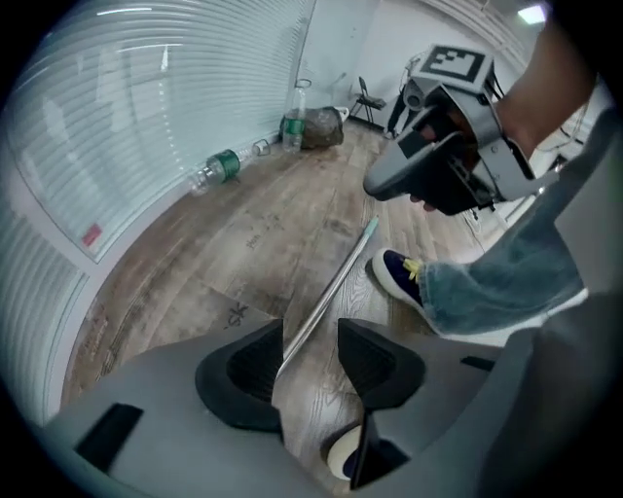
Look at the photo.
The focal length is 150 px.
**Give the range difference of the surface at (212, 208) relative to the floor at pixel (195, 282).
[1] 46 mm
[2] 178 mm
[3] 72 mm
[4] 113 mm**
4

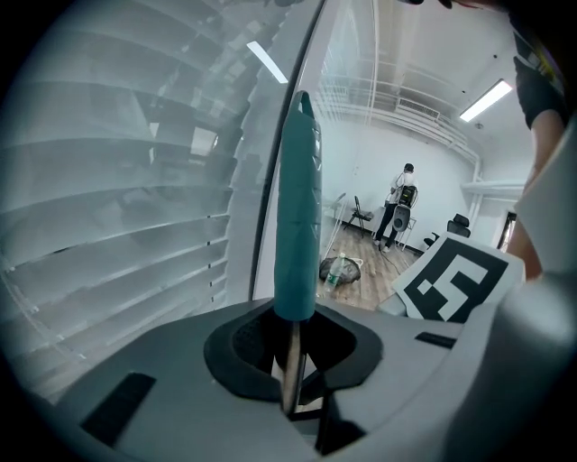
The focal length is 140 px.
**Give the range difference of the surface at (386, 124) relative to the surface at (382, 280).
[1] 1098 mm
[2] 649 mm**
1

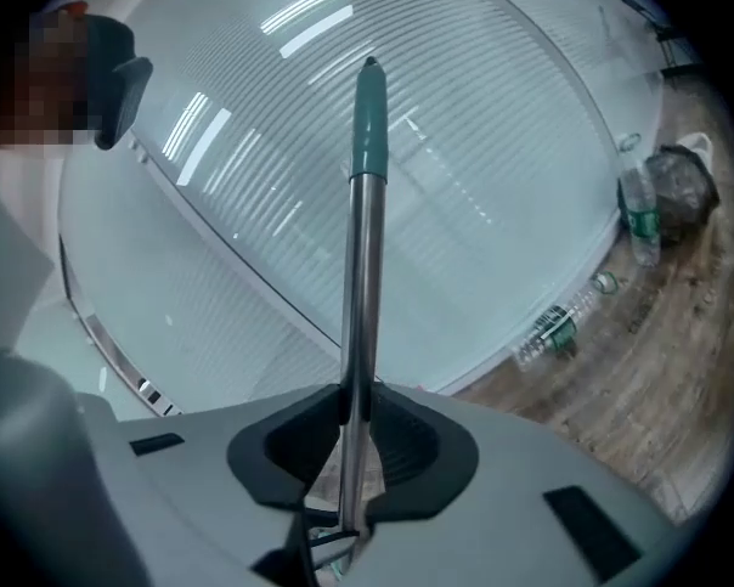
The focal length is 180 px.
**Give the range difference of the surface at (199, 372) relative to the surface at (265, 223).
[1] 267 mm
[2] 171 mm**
2

